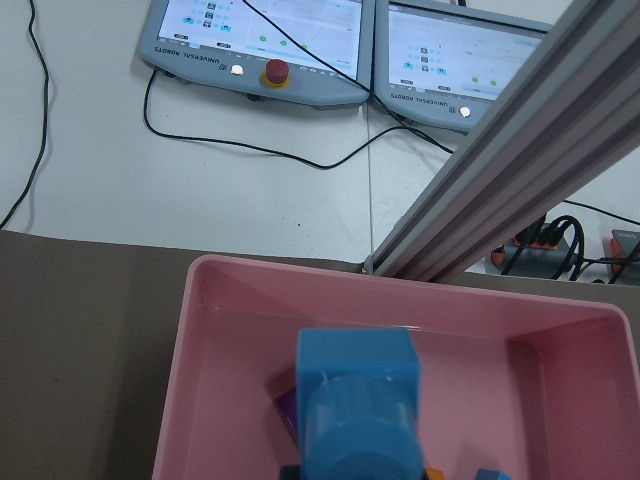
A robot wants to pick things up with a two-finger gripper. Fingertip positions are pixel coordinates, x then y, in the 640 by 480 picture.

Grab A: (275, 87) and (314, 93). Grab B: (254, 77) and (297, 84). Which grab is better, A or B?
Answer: B

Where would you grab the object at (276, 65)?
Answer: [[257, 73], [296, 80]]

